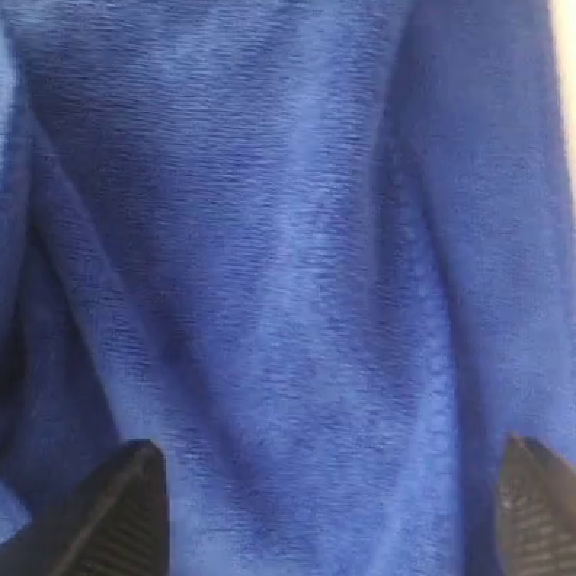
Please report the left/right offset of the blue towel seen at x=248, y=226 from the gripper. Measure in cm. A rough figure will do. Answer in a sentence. The arm's lateral step to align the jaws with the blue towel seen at x=248, y=226 is 2 cm left.
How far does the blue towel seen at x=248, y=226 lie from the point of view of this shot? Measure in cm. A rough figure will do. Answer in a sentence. From the viewpoint of this photo, the blue towel seen at x=248, y=226 is 18 cm away.
